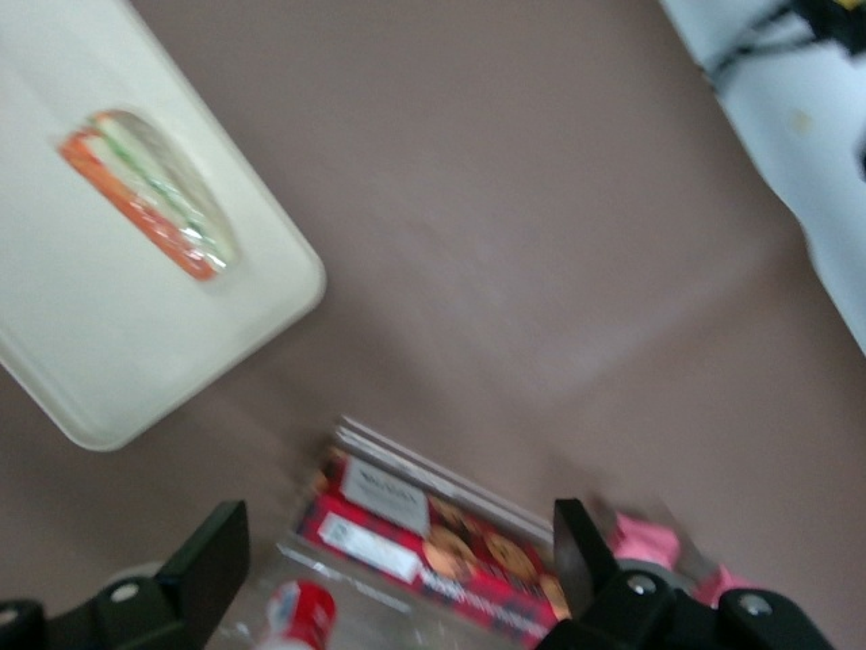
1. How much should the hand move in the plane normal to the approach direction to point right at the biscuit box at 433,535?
You'd move 0.5 centimeters right and 13.7 centimeters down.
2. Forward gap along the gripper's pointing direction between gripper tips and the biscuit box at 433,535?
22.6 centimeters or so.
